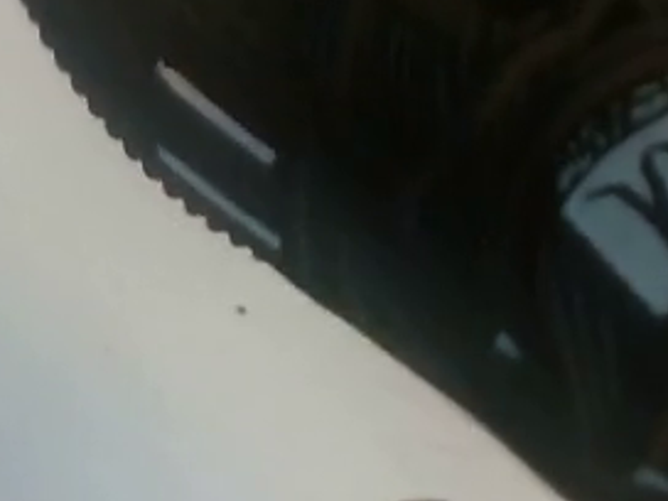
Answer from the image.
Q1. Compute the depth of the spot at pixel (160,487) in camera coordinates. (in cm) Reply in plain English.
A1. The spot at pixel (160,487) has a depth from the camera of 45.7 cm.

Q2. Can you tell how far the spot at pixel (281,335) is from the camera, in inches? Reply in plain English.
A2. The spot at pixel (281,335) has a depth from the camera of 18.9 in.

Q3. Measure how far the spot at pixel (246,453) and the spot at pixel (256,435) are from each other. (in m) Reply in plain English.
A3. A string stretched from the spot at pixel (246,453) to the spot at pixel (256,435) would measure 0.006 m.

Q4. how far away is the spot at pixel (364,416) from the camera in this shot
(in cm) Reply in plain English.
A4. The z-distance from the camera to the spot at pixel (364,416) is 46.8 cm.

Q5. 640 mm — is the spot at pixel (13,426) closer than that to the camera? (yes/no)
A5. Yes.

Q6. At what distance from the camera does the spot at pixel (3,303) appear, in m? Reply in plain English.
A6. Relative to the camera, the spot at pixel (3,303) sits at a depth of 0.484 m.

